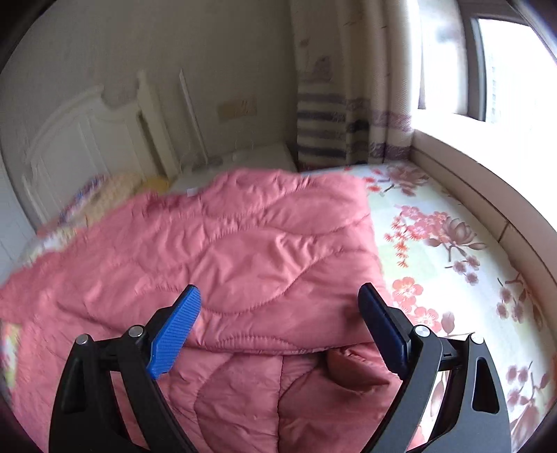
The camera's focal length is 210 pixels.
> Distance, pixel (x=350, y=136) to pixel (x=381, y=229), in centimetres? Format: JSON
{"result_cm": 38.8}
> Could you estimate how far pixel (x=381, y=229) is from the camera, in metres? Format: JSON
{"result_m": 0.226}
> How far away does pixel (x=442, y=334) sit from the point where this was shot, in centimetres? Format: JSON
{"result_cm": 12.0}
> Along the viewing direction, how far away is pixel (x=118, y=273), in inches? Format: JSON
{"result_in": 7.4}
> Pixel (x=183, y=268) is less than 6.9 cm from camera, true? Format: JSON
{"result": false}
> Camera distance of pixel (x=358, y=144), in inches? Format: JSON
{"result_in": 20.6}
